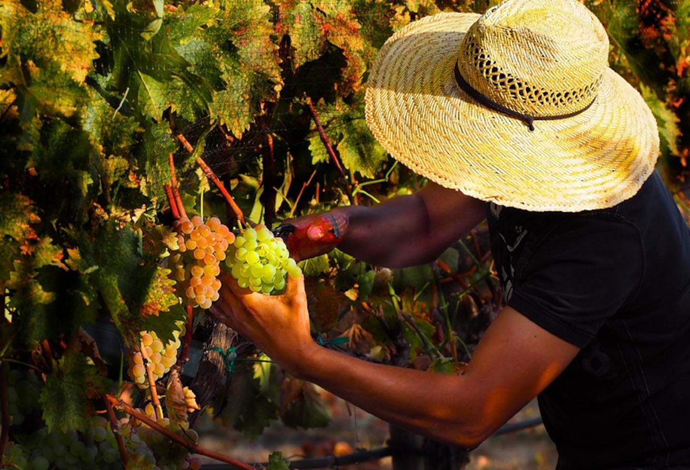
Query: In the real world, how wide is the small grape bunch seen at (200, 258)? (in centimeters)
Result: My estimate is 6.9 cm.
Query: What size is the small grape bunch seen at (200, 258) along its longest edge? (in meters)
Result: Looks like 0.115 m.
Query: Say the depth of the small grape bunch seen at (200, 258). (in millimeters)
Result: 1658 mm or so.
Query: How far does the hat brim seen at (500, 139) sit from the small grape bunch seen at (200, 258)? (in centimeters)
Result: Straight line: 43.9 cm.
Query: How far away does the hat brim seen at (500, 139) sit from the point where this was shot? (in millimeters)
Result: 1750 mm from the camera.
